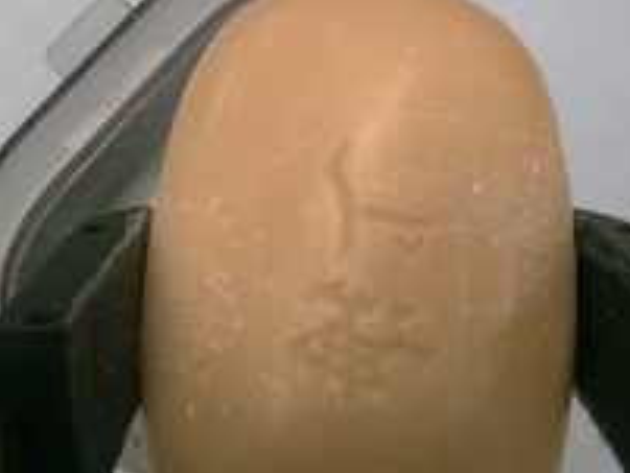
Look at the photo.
Tell me the distance from the viewpoint to pixel x=430, y=211. Report lengths in cm. No need to be exact. Return JSON. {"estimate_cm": 8}
Tell me the distance from the viewpoint to pixel x=230, y=339. Report lengths in cm. No need to be exact. Return JSON. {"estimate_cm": 8}
Tell me the distance from the viewpoint to pixel x=177, y=79. Report lengths in cm. No need to be exact. Return JSON. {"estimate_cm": 17}
Tell me the distance from the viewpoint to pixel x=274, y=455. Report lengths in cm. No need to be exact. Return JSON. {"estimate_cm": 8}
